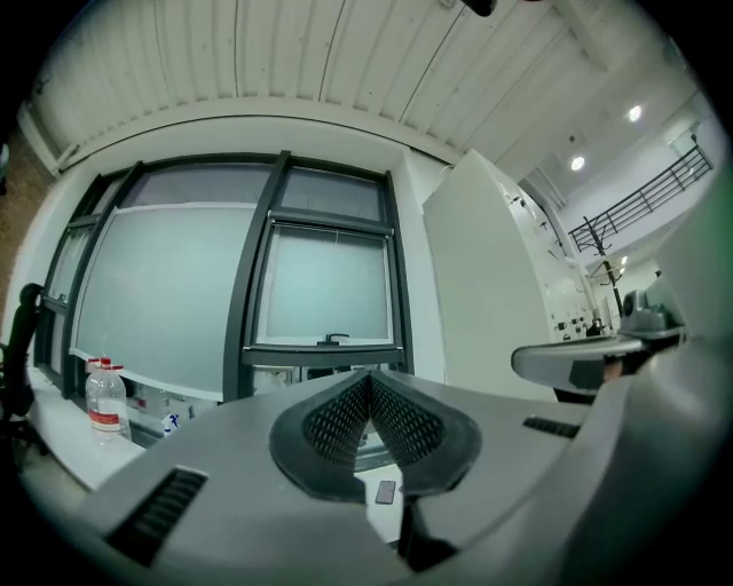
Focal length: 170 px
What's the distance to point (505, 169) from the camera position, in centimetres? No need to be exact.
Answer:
153 centimetres.
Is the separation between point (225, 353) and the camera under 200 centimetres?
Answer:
Yes.
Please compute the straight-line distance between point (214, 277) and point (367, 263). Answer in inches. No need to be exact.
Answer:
37 inches.
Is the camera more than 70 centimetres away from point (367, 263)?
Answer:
Yes.
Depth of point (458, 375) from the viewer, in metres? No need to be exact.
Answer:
0.60 metres.
